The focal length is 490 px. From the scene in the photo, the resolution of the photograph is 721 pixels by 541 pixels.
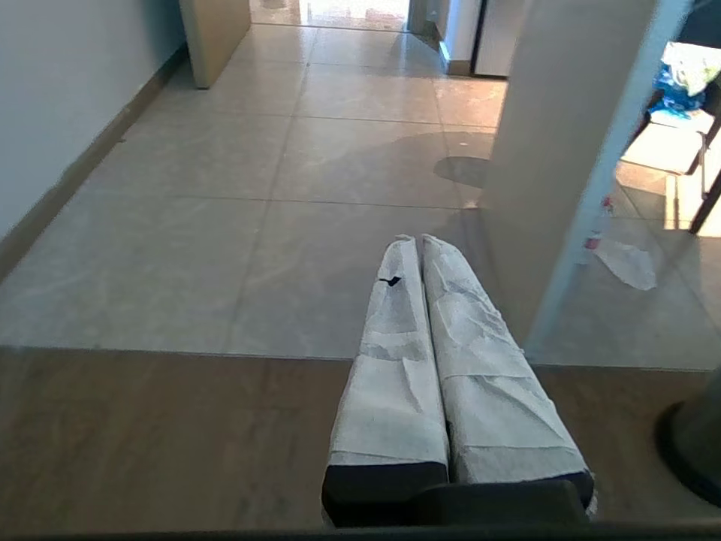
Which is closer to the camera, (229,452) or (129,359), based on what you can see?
(229,452)

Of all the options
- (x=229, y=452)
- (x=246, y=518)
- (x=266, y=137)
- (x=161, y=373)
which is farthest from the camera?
(x=266, y=137)

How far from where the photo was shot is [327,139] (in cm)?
185.7

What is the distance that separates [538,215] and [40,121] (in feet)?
4.387

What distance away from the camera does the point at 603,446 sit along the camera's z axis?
95.5 centimetres

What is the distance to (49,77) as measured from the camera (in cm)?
139.4

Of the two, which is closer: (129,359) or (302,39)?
(129,359)

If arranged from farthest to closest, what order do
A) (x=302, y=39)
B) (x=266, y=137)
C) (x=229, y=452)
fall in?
(x=302, y=39) > (x=266, y=137) > (x=229, y=452)

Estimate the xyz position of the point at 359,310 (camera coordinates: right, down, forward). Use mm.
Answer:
(-2, 98, 1186)

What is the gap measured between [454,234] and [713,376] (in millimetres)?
750

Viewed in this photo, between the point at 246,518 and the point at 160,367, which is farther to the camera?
the point at 160,367

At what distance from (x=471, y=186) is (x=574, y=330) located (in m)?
0.653

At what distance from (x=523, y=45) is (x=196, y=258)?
3.246 ft

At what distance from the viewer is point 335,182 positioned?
1.633m

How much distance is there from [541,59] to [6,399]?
1306mm

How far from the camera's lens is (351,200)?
1.553 m

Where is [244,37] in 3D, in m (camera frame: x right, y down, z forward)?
(-0.635, -1.275, 2.699)

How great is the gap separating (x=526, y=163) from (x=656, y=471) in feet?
2.275

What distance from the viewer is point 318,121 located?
196.3 centimetres

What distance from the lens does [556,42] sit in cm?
94.9

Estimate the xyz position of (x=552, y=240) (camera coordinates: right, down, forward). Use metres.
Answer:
(0.374, -0.058, 0.937)

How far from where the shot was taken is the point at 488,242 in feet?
4.651

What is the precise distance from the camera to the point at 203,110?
2000 mm
